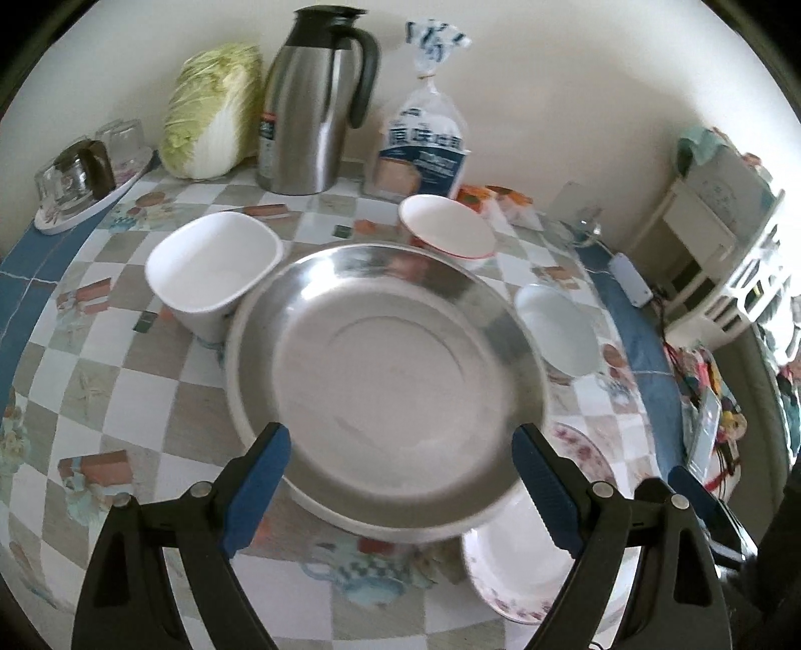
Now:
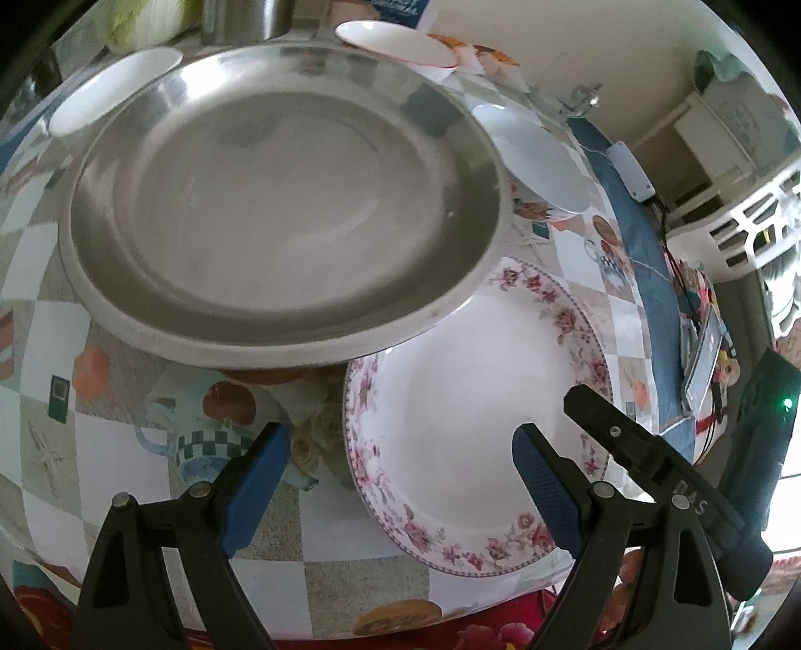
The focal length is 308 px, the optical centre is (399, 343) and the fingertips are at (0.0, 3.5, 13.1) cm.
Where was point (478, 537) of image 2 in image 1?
[535, 601]
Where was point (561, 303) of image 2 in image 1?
[581, 443]
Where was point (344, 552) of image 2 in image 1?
[452, 623]
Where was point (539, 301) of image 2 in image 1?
[566, 444]
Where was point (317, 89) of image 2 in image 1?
[401, 293]
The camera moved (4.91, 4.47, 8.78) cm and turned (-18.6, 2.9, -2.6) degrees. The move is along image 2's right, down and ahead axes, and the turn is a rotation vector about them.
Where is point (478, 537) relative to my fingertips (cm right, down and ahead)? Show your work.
In image 1: (535, 601)
Lens distortion: too large to triangulate
Depth by eye ~ 14.0 cm
Right of the camera ~ 4.3 cm
Down from the camera ~ 10.6 cm
Offset = (right, down, depth) - fingertips = (4.3, 10.6, 14.0) - (0.0, 3.5, 13.1) = (4.3, 7.1, 0.9) cm
Between the fingers? no
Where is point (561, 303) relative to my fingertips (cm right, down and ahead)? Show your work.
In image 1: (581, 443)
Lens distortion: too large to triangulate
Depth by eye ~ 18.4 cm
Right of the camera ~ 10.8 cm
Down from the camera ~ -2.7 cm
Offset = (right, down, depth) - fingertips = (10.8, -2.7, 18.4) - (0.0, 3.5, 13.1) = (10.8, -6.2, 5.3) cm
Between the fingers? no
